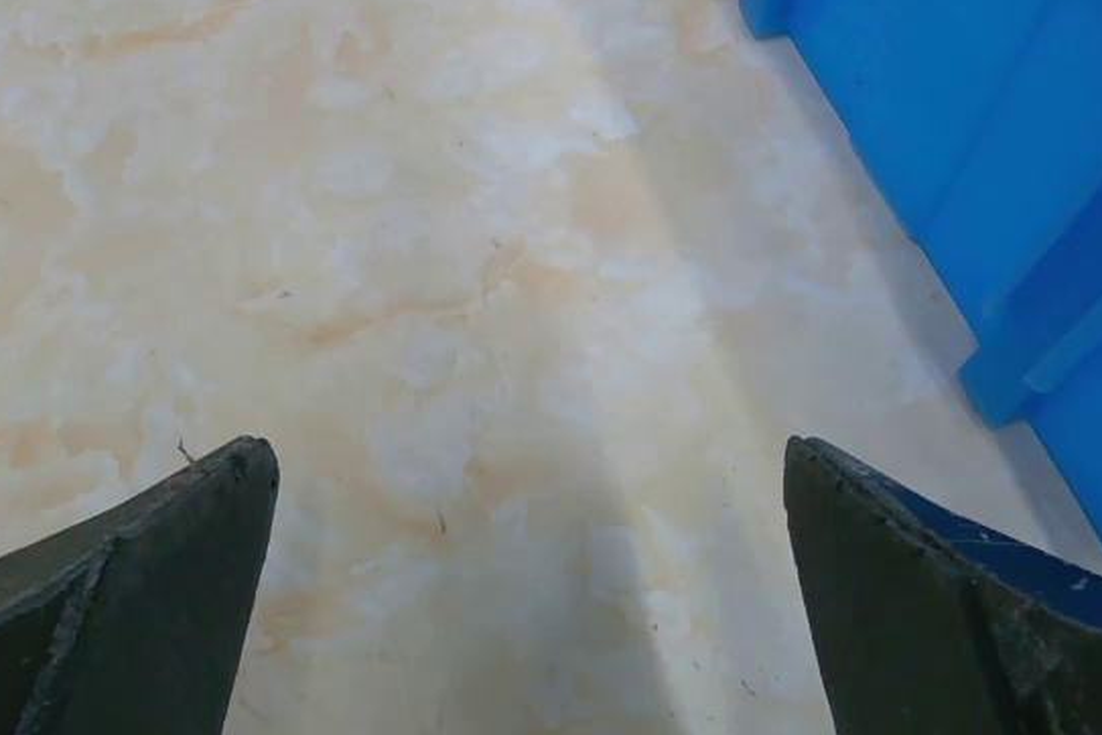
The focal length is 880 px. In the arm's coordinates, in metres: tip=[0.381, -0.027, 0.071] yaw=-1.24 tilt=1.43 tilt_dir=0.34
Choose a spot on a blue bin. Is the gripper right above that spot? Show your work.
Blue bin: at (1076, 27)
Where the gripper would land: (543, 563)
Offset right in the image ~ 0.102 m
Offset up in the image ~ 0.069 m
Image right, in the arm's axes = (cos(yaw), sin(yaw)) = (cos(-1.24), sin(-1.24)) = (0.325, -0.946)
Image up, in the arm's axes = (-sin(yaw), cos(yaw)) = (0.946, 0.325)
Move = offset right * image right + offset up * image up = 0.102 * (0.325, -0.946) + 0.069 * (0.946, 0.325) = (0.098, -0.074) m
Goal = tip + move = (0.381, -0.027) + (0.098, -0.074) = (0.479, -0.101) m
Length of the move = sqrt(0.098**2 + (-0.074)**2) = 0.123 m
Lined up (within 0.02 m)? 0.123 >= 0.02, so no
